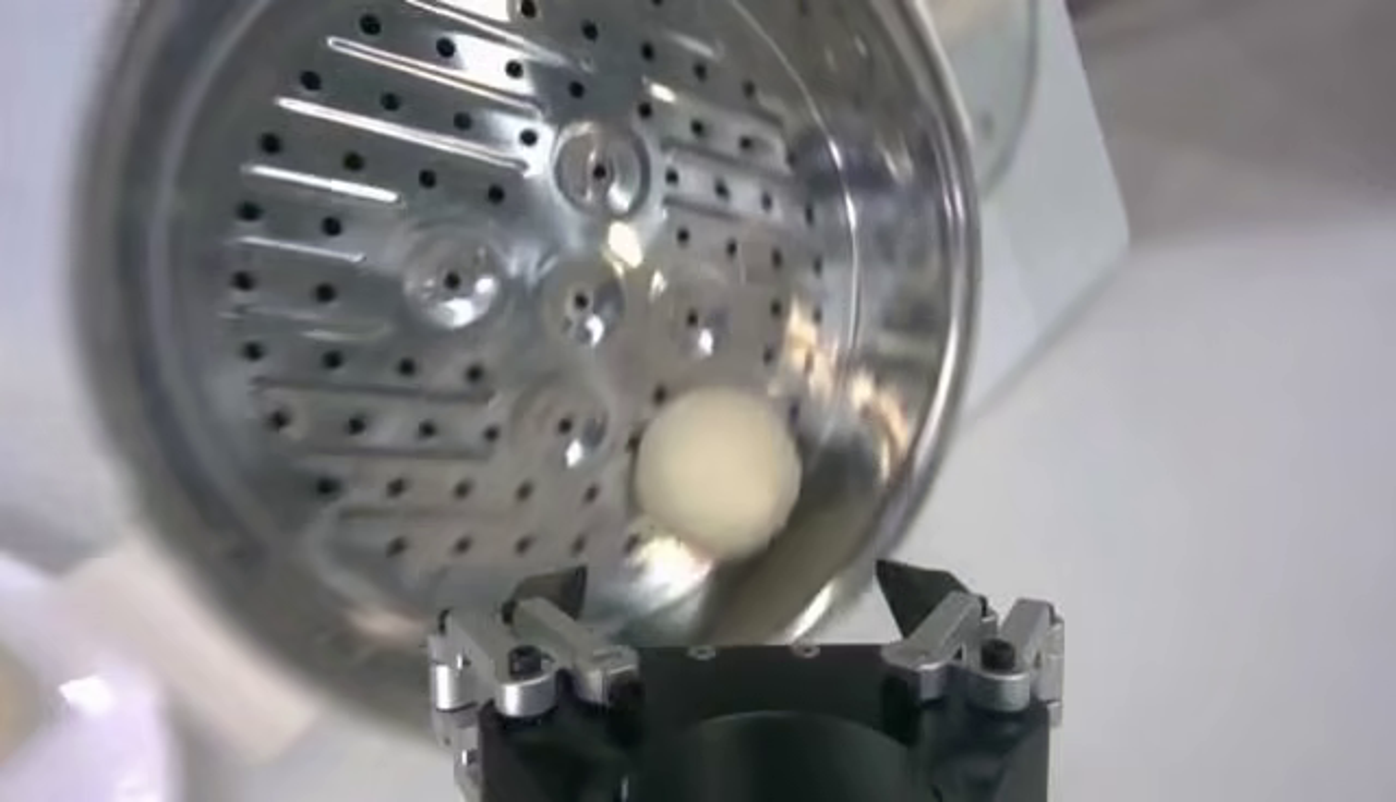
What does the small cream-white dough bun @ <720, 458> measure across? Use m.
0.068 m
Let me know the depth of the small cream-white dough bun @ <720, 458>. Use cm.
29.1 cm
